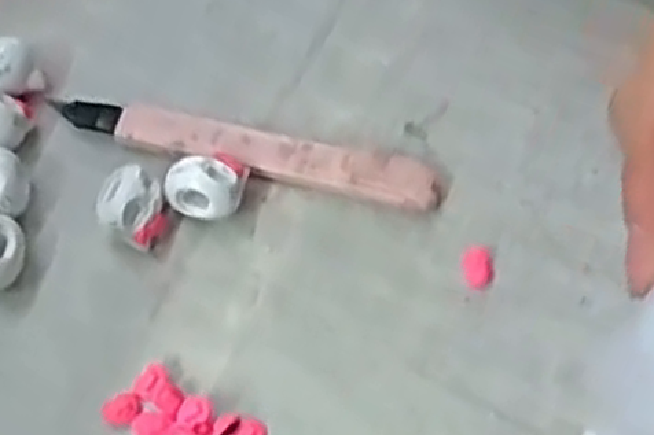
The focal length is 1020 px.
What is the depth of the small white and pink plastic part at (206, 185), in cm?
34.5
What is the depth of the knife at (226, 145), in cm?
35.5
